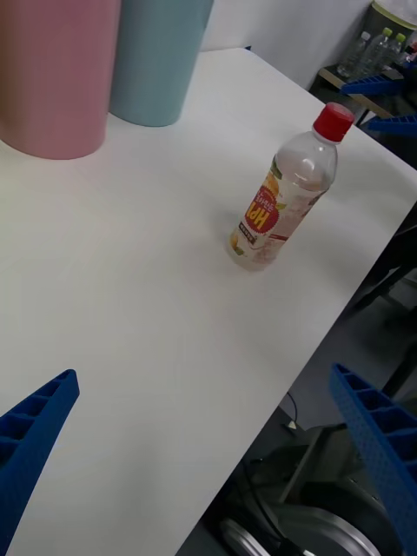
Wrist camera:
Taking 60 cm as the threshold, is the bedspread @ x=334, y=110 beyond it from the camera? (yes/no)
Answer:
Bedspread not found.
how much further back is point x=331, y=14 compared to the bottle @ x=283, y=202
Answer:
77.9 cm.
